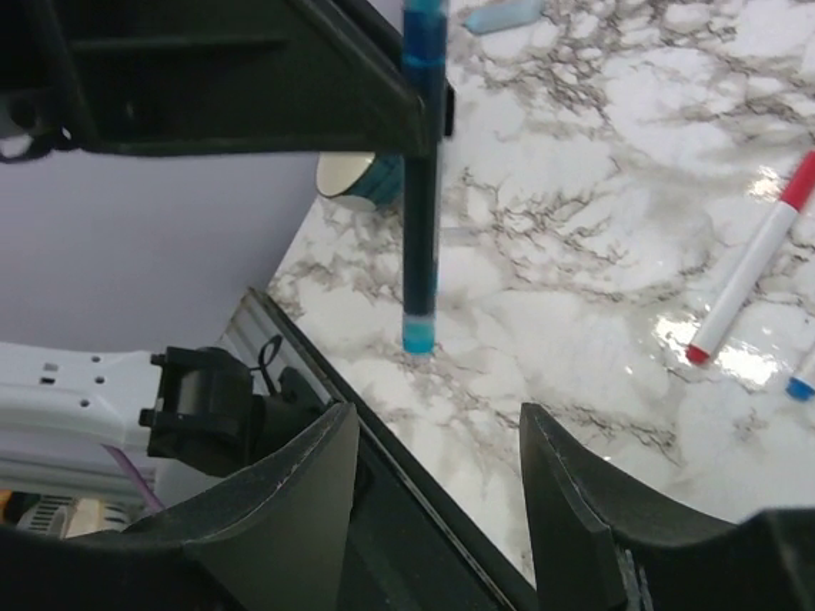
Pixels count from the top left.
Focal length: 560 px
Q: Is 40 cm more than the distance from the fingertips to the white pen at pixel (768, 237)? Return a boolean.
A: true
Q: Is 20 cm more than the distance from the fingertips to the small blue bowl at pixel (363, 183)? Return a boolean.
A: false
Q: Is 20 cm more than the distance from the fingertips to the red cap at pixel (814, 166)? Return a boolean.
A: false
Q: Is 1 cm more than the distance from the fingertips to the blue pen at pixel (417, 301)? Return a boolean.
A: false
